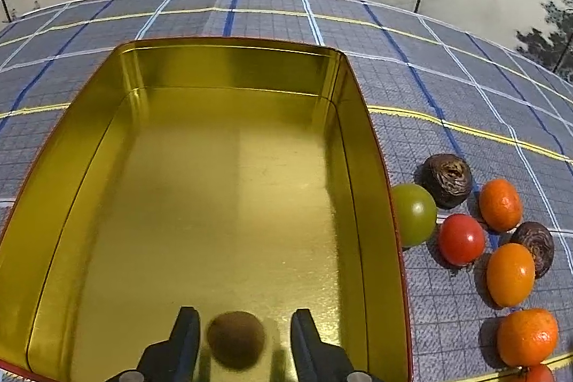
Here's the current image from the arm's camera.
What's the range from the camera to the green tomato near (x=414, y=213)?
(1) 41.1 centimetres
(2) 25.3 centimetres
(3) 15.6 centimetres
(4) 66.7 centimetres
(3) 15.6 centimetres

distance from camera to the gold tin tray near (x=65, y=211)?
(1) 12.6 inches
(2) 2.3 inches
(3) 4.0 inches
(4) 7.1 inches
(4) 7.1 inches

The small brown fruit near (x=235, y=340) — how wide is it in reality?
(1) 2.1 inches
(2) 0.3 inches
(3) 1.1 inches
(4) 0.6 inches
(3) 1.1 inches

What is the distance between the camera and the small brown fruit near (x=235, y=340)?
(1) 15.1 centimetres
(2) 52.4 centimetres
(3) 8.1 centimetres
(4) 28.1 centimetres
(1) 15.1 centimetres

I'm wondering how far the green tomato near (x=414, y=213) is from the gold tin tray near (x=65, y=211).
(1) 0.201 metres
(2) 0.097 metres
(1) 0.201 metres

